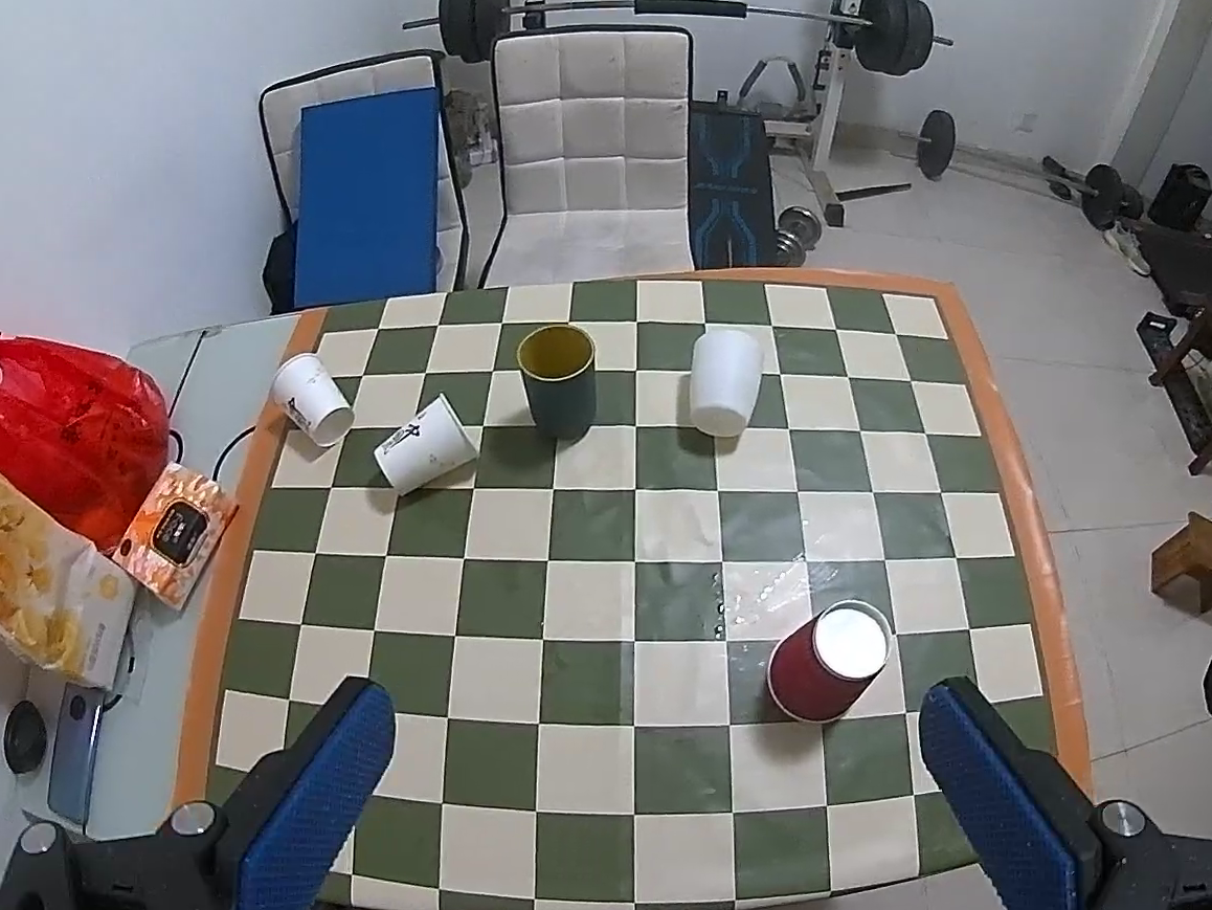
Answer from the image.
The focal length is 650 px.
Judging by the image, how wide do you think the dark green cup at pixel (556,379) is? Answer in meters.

About 0.068 m

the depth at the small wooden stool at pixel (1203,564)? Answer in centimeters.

About 124.1 cm

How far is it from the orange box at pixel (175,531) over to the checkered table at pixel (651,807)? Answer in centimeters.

About 55.1 cm

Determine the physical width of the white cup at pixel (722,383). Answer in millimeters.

About 74 mm

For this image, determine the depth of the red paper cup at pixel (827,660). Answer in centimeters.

About 45.2 cm

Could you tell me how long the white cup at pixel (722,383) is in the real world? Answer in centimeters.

About 11.7 cm

